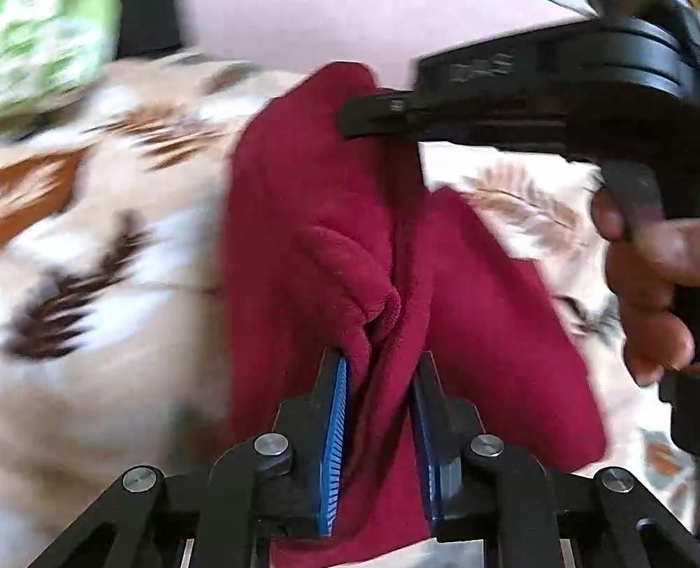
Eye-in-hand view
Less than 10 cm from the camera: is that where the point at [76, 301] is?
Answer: Nope.
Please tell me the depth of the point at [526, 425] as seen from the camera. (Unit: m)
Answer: 0.257 m.
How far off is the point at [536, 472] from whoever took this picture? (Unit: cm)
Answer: 7.1 cm.
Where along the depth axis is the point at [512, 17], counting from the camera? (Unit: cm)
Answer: 48.1 cm.
